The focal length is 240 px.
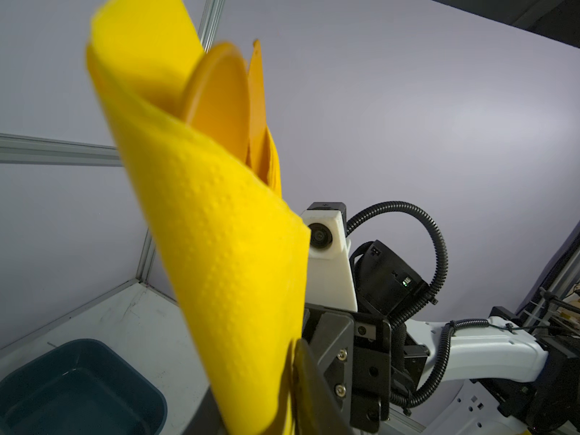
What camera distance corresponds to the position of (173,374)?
55.0cm

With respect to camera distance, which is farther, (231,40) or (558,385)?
(231,40)

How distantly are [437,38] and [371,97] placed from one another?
0.176 m

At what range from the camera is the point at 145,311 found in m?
0.670

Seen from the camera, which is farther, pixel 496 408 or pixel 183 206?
pixel 496 408

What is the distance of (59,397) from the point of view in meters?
0.413

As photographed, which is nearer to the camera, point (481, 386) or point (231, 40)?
point (481, 386)

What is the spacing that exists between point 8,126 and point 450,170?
86.0cm

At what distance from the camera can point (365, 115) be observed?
0.624 m

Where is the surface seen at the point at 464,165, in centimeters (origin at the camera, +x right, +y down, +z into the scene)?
(41.1, -11.7, 61.2)

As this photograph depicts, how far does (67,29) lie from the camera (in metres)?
0.364

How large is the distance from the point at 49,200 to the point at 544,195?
1.051 meters

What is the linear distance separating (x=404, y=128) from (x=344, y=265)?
55.1cm

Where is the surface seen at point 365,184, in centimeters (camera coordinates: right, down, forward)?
(19.3, -8.1, 65.2)

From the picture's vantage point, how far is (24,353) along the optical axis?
0.447 m

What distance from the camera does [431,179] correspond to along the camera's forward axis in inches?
24.71

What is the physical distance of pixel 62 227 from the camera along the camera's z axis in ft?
1.569

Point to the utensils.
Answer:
(220, 94)
